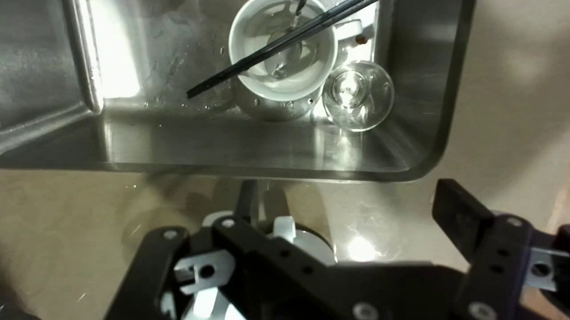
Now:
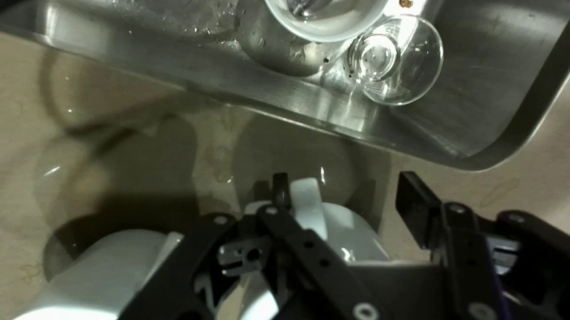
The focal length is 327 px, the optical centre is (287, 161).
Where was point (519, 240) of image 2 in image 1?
on the gripper
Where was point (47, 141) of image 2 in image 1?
[123, 228]
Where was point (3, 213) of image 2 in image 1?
[108, 278]
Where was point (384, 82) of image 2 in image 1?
[362, 107]
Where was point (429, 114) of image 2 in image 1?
[395, 131]
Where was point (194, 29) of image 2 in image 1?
[205, 107]
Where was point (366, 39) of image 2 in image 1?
[337, 76]
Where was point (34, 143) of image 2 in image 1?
[116, 231]
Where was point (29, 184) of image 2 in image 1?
[119, 257]
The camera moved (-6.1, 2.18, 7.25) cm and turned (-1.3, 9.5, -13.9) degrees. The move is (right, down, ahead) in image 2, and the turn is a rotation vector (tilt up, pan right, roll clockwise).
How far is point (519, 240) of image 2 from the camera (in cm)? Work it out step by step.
Match in image 1: it moves with the camera, so can't triangulate
Depth by eye ≈ 11.1 cm
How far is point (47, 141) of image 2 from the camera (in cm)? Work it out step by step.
Match in image 1: (123, 228)
Lens distortion: small
Corrected for the turn = (123, 228) rotated by (1.3, -9.5, 13.9) degrees = (37, 175)
Parallax in y = 175 - 141 = 34 px
Pixels from centre = 175 - 161 = 14 px
Depth = (focal length × move down - pixels from centre × move ahead) / parallax = (327 × 2.18 - 14 × 7.25) / 34 = (712.86 - 101.5) / 34 = 611.36 / 34 = 18.0 cm
